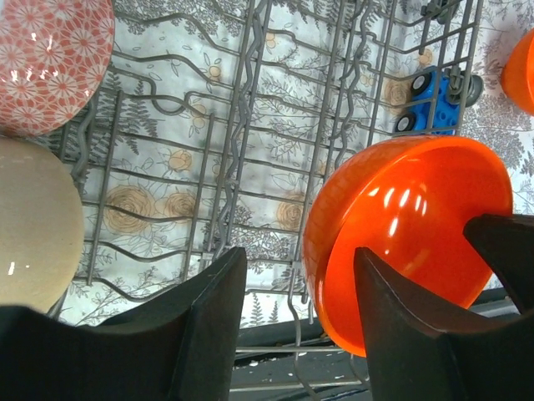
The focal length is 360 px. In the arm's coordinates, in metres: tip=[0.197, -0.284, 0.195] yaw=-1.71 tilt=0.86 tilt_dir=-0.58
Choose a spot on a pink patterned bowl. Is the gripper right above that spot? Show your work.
Pink patterned bowl: at (31, 45)
Spot straight below the gripper: (301, 249)
Error right in the picture ≈ -0.104 m
Error up in the picture ≈ 0.092 m
Picture right, in the arm's axes = (cos(yaw), sin(yaw)) = (cos(-1.71), sin(-1.71)) = (-0.139, -0.990)
Picture up, in the arm's axes = (-sin(yaw), cos(yaw)) = (0.990, -0.139)
Move = error right × picture right + error up × picture up = -0.104 × (-0.139, -0.990) + 0.092 × (0.990, -0.139) = (0.106, 0.090) m
Goal = tip + move = (0.197, -0.284) + (0.106, 0.090) = (0.303, -0.194) m
Distance to move = √(0.106² + 0.090²) = 0.139 m
Lined up (within 0.02 m)? 0.139 ≥ 0.02, so no
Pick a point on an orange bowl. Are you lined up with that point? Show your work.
Orange bowl: at (397, 202)
Spot straight below the gripper: (301, 249)
Error right in the picture ≈ 0.067 m
Error up in the picture ≈ 0.014 m
Picture right, in the arm's axes = (cos(yaw), sin(yaw)) = (cos(-1.71), sin(-1.71)) = (-0.139, -0.990)
Picture up, in the arm's axes = (-sin(yaw), cos(yaw)) = (0.990, -0.139)
Move = error right × picture right + error up × picture up = 0.067 × (-0.139, -0.990) + 0.014 × (0.990, -0.139) = (0.005, -0.068) m
Goal = tip + move = (0.197, -0.284) + (0.005, -0.068) = (0.202, -0.352) m
Distance to move = √(0.005² + (-0.068)²) = 0.068 m
Lined up (within 0.02 m)? 0.068 ≥ 0.02, so no
